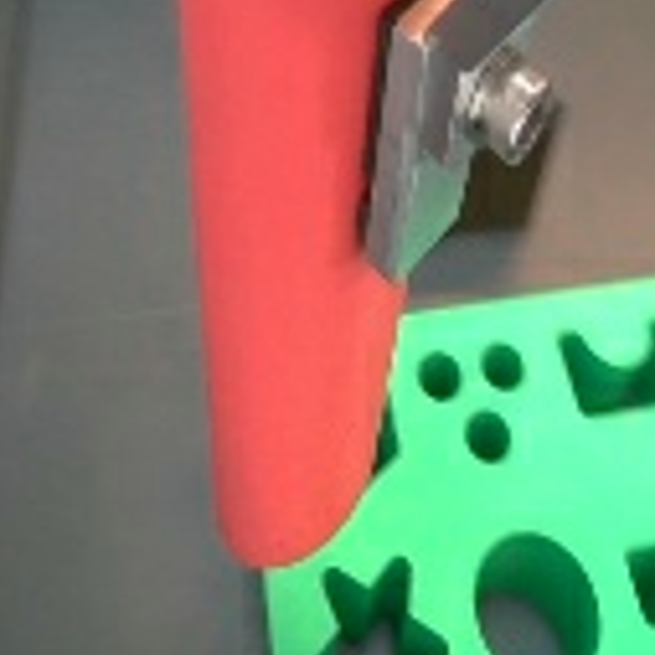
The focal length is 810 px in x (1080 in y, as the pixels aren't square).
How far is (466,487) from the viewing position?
0.368 m

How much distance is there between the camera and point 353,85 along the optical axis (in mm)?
135

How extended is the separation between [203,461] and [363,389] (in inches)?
9.88

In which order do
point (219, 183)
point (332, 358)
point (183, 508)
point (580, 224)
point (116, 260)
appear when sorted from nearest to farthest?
point (219, 183) < point (332, 358) < point (183, 508) < point (116, 260) < point (580, 224)

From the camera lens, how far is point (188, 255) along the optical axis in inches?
19.00

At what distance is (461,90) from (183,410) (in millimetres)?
334

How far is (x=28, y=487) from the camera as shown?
1.337ft

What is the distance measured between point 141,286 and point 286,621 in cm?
19.6

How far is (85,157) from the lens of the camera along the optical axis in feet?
1.683

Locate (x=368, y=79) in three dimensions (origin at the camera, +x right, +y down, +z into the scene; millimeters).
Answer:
(7, -31, 136)

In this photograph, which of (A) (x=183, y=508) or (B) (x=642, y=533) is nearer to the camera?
(B) (x=642, y=533)

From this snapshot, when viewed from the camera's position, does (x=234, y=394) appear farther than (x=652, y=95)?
No

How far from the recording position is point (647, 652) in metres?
0.340

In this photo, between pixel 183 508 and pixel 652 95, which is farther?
pixel 652 95

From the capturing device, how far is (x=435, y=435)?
1.244ft

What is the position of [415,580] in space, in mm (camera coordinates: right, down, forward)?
(36, 80, 347)

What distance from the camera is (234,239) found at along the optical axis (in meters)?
0.152

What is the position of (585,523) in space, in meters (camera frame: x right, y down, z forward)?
(0.113, 0.065, 0.365)

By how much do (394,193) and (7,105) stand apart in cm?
45.3

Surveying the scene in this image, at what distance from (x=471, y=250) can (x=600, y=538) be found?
17.4 cm

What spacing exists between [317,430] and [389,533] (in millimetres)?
183

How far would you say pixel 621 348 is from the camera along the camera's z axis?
16.09 inches

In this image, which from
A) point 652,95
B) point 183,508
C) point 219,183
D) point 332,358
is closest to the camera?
point 219,183
